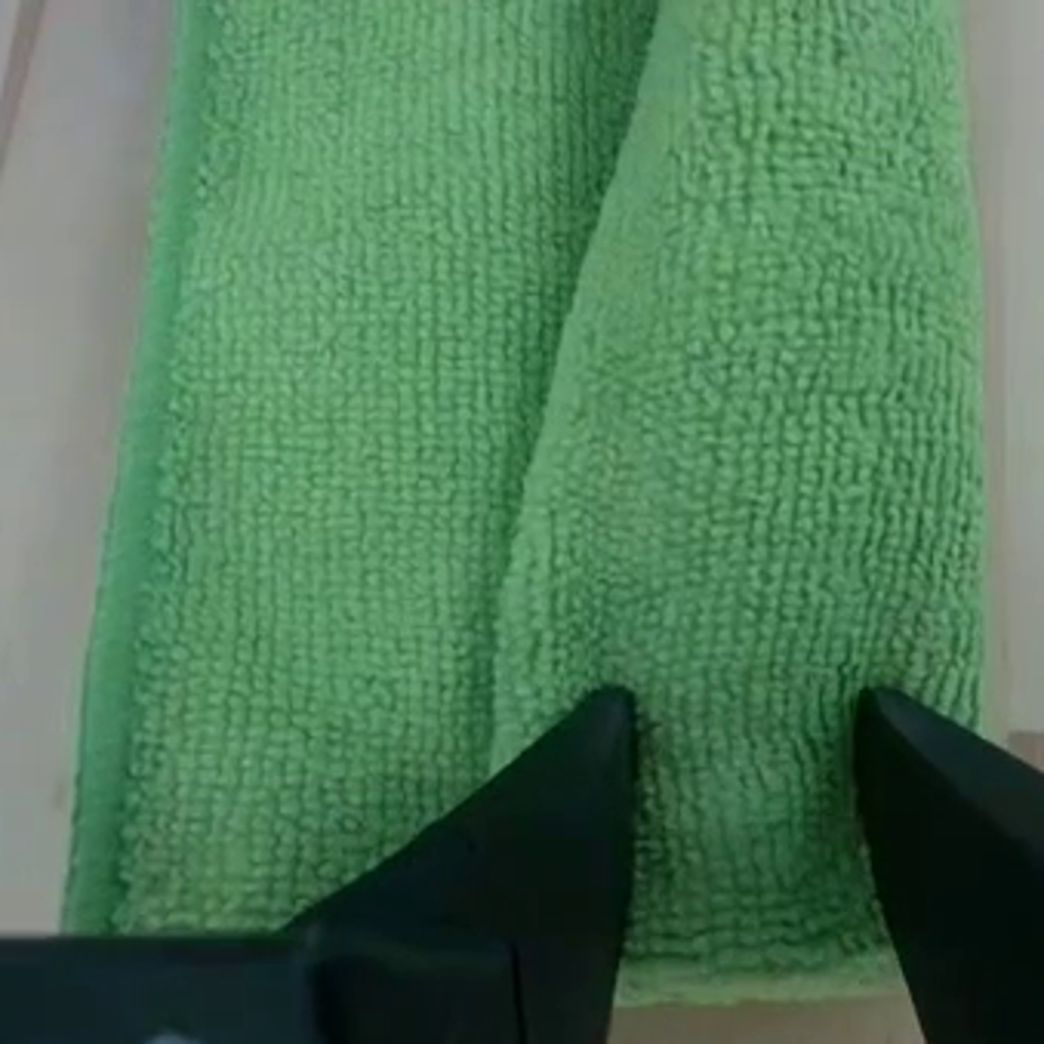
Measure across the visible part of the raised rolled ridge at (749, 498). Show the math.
Physical size ≈ 5.0 cm
Edge pixels: (522, 498), (980, 498)
Size in pixels = 980 − 522 = 458 px
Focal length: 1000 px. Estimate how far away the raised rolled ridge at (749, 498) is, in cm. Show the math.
Distance from the camera = focal length × physical size / size in pixels = 1000 × 5.0 / 458 = 10.9 cm
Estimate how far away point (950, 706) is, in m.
0.106
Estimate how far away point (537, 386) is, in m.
0.120
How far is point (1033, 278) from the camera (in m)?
0.114
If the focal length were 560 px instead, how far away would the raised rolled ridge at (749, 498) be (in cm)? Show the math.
Distance from the camera = focal length × physical size / size in pixels = 560 × 5.0 / 458 = 6.1 cm
